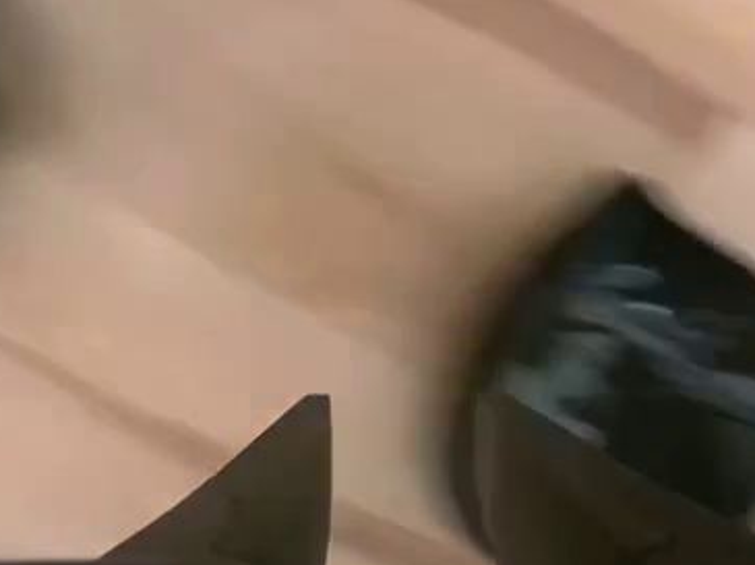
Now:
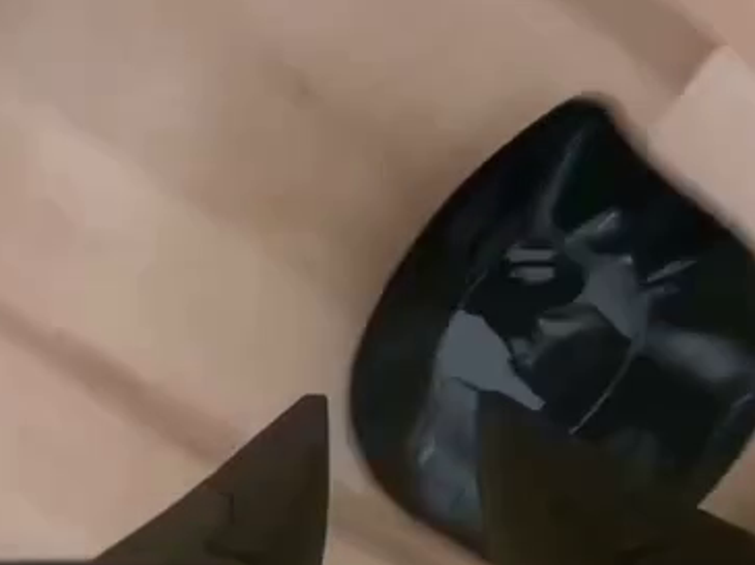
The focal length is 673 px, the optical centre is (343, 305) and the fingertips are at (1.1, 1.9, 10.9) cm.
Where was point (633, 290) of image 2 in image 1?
[677, 338]
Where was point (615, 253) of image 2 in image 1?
[657, 308]
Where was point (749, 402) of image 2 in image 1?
out of view
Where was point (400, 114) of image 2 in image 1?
[440, 184]
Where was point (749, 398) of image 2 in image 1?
out of view
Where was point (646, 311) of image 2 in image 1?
[690, 356]
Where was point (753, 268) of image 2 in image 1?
out of view
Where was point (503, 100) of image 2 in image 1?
[534, 166]
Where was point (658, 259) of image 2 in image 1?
[697, 309]
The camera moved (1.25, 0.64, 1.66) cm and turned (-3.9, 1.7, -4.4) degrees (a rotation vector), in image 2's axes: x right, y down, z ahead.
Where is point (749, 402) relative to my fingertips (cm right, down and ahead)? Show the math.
Match in image 1: out of view, so can't triangulate
Estimated depth ≈ 14.4 cm
Right of the camera = (x − centre x) × depth / focal length = (749 − 343) × 14.4 / 673 = 8.7 cm
Down from the camera = (y − centre y) × depth / focal length = (402 − 305) × 14.4 / 673 = 2.1 cm
From the fingertips = (right, down, depth) − fingertips = (8.7, 2.1, 14.4) − (1.1, 1.9, 10.9) = (7.6, 0.2, 3.5) cm
If I closed now, would that point be between the fingertips? no
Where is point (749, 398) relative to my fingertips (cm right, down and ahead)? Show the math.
Match in image 1: out of view, so can't triangulate
Estimated depth ≈ 14.4 cm
Right of the camera = (x − centre x) × depth / focal length = (749 − 343) × 14.4 / 673 = 8.7 cm
Down from the camera = (y − centre y) × depth / focal length = (398 − 305) × 14.4 / 673 = 2.0 cm
From the fingertips = (right, down, depth) − fingertips = (8.7, 2.0, 14.4) − (1.1, 1.9, 10.9) = (7.6, 0.1, 3.5) cm
If I closed now, would that point be between the fingertips? no
